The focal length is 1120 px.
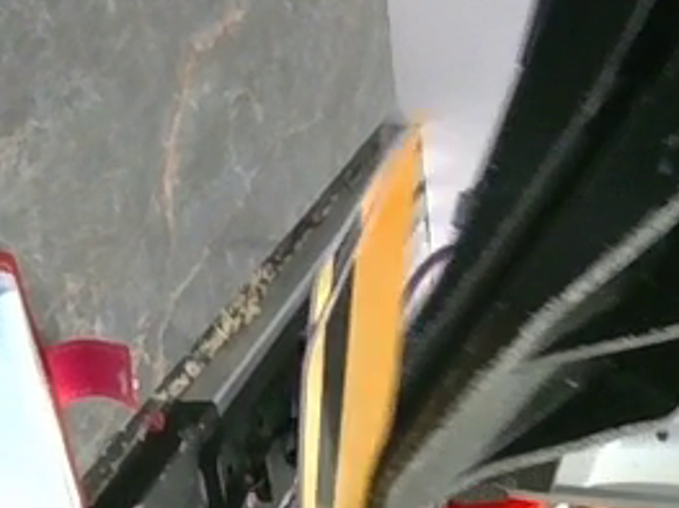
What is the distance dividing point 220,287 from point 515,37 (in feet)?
1.14

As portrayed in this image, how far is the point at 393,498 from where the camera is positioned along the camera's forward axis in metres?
0.18

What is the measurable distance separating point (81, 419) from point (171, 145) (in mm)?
125

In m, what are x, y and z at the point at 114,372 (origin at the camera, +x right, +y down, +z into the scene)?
(-0.074, 0.039, 0.364)

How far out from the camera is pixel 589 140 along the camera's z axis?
19.4 cm

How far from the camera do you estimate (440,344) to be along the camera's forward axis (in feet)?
0.61

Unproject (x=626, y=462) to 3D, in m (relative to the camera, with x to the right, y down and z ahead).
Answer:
(0.132, 0.097, 0.510)

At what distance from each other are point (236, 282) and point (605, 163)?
0.35 m

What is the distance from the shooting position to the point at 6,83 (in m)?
0.36

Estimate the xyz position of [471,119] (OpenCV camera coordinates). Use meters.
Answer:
(0.091, -0.091, 0.803)

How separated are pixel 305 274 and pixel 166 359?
16.5 centimetres

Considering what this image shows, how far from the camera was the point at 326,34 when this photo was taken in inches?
25.32

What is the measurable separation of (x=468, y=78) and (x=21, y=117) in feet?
1.55

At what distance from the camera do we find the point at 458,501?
89.2cm

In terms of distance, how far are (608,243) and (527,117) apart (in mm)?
28

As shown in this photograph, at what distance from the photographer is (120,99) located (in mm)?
425

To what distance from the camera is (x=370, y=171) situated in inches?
28.81

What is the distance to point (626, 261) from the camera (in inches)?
7.47
